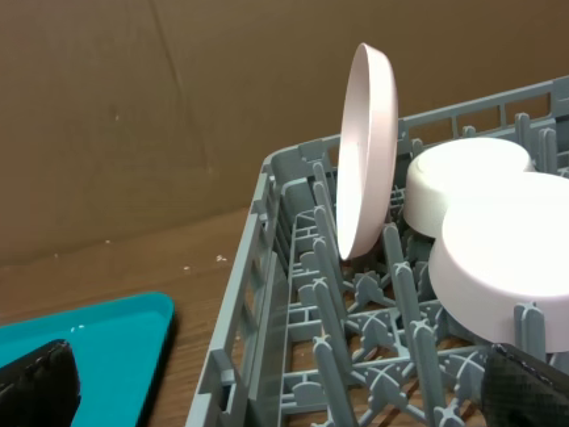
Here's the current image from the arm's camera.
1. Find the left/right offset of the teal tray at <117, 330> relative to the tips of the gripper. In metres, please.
Left by 0.174 m
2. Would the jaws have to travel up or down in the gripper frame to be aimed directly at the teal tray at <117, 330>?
Down
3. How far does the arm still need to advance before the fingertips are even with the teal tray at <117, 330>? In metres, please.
0.286 m
